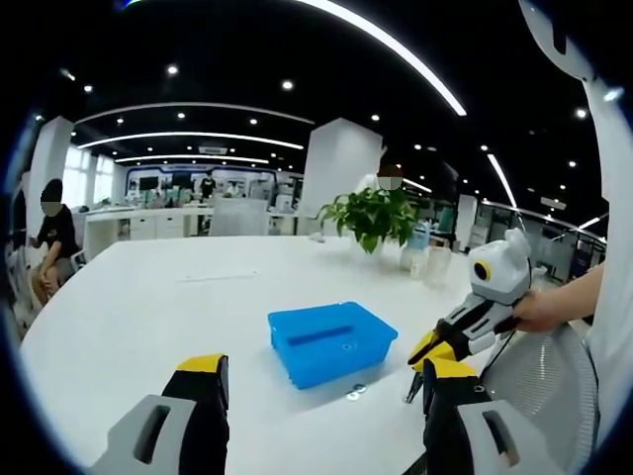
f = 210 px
- Depth to the surface at (348, 142), please. (Unit: centimetres)
- From the viewpoint of this photo, the surface at (348, 142) is 288.1 centimetres away.
- Need depth of the surface at (403, 232) from the camera. (Unit: centimetres)
- The camera depth at the surface at (403, 232) is 77.2 centimetres.
- camera to the surface at (259, 343) distance pls
(Unit: centimetres)
- The depth of the surface at (259, 343) is 30.2 centimetres.
- From this vantage point, how far off is the surface at (155, 294) in centimetres?
- The distance from the camera to the surface at (155, 294) is 35.9 centimetres.
- How far does the surface at (267, 154) lie from the point of view of this shot in centimetres?
- The depth of the surface at (267, 154) is 446.9 centimetres.
- Is it the surface at (216, 309) or the surface at (333, 347) that's farther from the camera?
- Out of the surface at (216, 309) and the surface at (333, 347), the one further from the camera is the surface at (216, 309).
